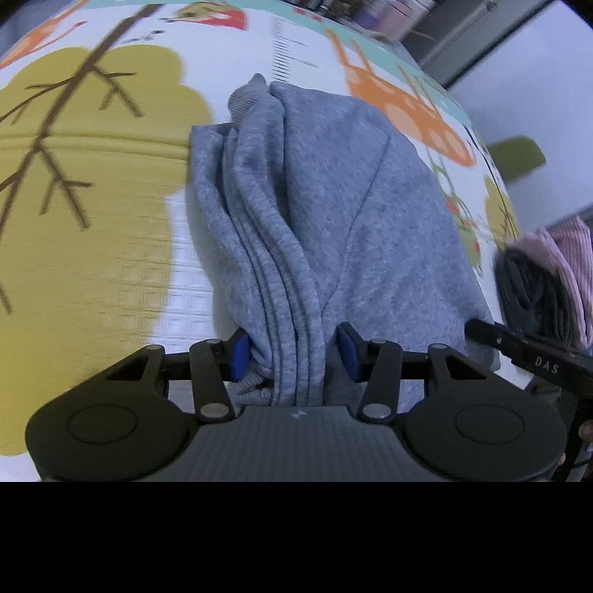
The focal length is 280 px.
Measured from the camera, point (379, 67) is 49.8cm away.
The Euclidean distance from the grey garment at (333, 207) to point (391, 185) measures 6.7cm.
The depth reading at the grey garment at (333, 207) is 15.8cm.
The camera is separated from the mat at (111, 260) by 15.8cm.
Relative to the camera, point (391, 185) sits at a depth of 19.5cm.
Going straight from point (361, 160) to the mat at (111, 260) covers 18.9cm.
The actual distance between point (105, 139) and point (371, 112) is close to 23.6cm.
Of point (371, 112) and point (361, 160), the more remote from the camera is point (371, 112).
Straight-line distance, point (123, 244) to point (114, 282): 2.7cm.
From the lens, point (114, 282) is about 15.5cm away.
